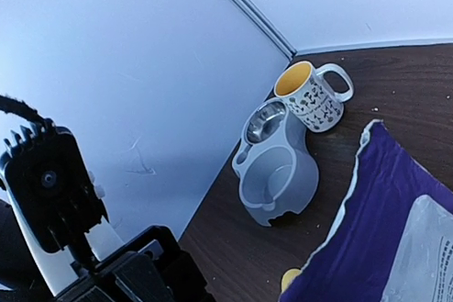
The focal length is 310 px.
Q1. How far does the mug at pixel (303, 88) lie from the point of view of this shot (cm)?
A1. Approximately 52.0 cm

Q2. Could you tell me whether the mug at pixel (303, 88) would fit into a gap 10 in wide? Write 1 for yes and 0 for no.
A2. 1

